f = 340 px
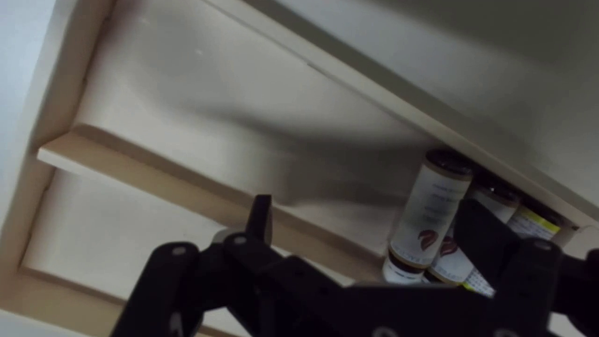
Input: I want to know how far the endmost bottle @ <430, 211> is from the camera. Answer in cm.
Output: 16.8
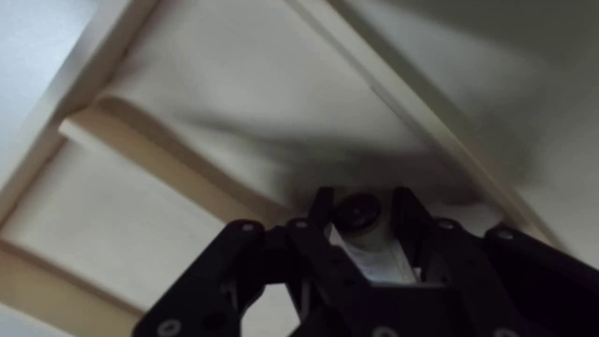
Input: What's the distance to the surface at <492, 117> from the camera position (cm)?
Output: 14.8
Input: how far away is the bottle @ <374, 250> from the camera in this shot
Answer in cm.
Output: 14.9
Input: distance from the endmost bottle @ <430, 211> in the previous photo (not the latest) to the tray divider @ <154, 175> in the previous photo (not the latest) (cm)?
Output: 13.4
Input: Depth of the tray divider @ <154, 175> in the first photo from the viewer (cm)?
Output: 16.1
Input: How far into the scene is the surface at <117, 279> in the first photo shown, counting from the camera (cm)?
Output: 18.8
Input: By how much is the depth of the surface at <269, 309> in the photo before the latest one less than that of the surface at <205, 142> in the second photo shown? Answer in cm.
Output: 5.1
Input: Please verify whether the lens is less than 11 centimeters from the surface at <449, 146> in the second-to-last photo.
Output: no
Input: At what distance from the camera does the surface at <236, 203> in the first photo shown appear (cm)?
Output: 17.6
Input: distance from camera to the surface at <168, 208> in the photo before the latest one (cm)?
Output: 15.8
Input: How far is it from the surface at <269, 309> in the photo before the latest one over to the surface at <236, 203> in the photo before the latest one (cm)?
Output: 8.6
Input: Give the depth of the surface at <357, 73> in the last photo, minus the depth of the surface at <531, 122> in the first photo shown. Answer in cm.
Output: -3.0
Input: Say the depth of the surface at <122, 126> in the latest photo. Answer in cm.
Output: 14.1
